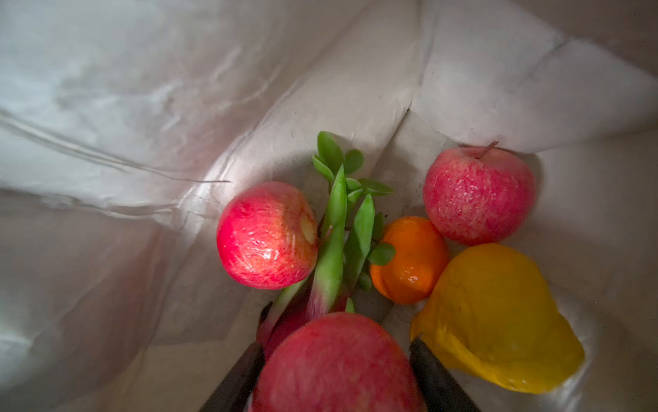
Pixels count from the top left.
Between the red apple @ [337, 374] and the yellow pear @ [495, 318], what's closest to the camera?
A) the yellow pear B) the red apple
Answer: B) the red apple
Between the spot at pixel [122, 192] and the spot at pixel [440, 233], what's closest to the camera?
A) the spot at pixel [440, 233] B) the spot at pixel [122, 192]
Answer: B) the spot at pixel [122, 192]
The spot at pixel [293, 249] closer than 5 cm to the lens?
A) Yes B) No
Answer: B) No
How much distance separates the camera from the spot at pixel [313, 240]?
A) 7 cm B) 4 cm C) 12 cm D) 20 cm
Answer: C) 12 cm
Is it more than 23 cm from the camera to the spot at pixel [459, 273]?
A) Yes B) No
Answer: B) No
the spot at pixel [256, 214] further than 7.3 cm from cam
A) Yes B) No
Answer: A) Yes
